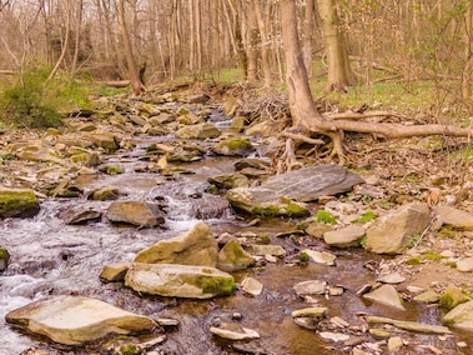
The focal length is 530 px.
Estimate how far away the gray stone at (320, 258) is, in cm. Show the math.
Endpoints: (300, 253), (335, 260)
True size ≈ 39.0 cm
Apparent size = √((335 − 300)² + (260 − 253)²) = 36 px
Distance = focal length × true size ÷ apparent size = 530 × 39.0 ÷ 36 = 574.2 cm
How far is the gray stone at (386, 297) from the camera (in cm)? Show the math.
Endpoints: (363, 295), (404, 307)
True size ≈ 38.8 cm
Apparent size = √((404 − 363)² + (307 − 295)²) = 43 px
Distance = focal length × true size ÷ apparent size = 530 × 38.8 ÷ 43 = 478.2 cm
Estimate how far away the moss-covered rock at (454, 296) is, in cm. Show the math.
Endpoints: (439, 306), (467, 292)
True size ≈ 27.1 cm
Apparent size = √((467 − 439)² + (306 − 292)²) = 31 px
Distance = focal length × true size ÷ apparent size = 530 × 27.1 ÷ 31 = 463.3 cm
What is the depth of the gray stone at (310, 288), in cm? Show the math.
Endpoints: (292, 288), (327, 287)
True size ≈ 32.5 cm
Apparent size = √((327 − 292)² + (288 − 287)²) = 35 px
Distance = focal length × true size ÷ apparent size = 530 × 32.5 ÷ 35 = 492.1 cm
